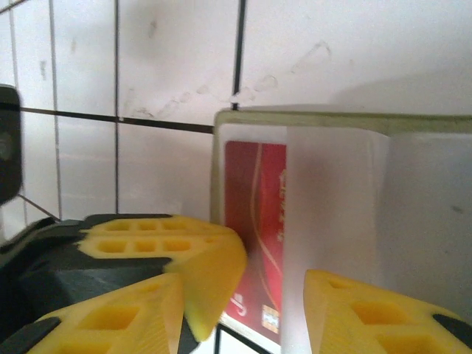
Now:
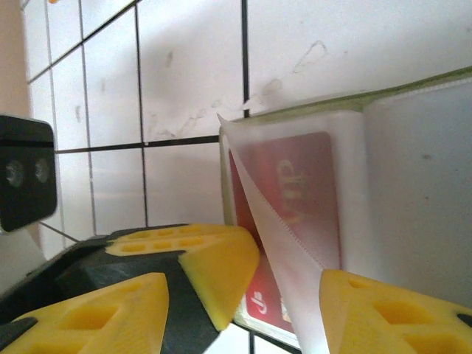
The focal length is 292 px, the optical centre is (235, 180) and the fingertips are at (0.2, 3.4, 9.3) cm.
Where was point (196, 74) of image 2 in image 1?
[182, 53]
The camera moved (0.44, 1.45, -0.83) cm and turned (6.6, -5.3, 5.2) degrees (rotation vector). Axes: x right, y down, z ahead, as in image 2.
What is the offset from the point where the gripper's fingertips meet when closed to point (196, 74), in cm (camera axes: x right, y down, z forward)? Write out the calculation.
Match in image 1: (182, 53)
Lens distortion: small
With the camera's turn undone = (182, 53) rotated by (-6.6, 5.3, -5.2) degrees = (202, 96)
Parallax in y = 96 - 74 = 22 px
Pixels from centre = 96 - 180 = -84 px
Depth = (focal length × move down - pixels from centre × move ahead) / parallax = (292 × 1.45 - (-84) × (-0.83)) / 22 = (423.4 - 69.72) / 22 = 353.68 / 22 = 16.1 cm
Right of the camera = (x - centre x) × depth / focal length = (196 - 235) × 16.1 / 292 = -2.2 cm
Down from the camera = (y - centre y) × depth / focal length = (74 - 180) × 16.1 / 292 = -5.8 cm
From the fingertips = (right, down, depth) - fingertips = (-2.2, -5.8, 16.1) - (0.2, 3.4, 9.3) = (-2.4, -9.2, 6.8) cm
Between the fingers? no
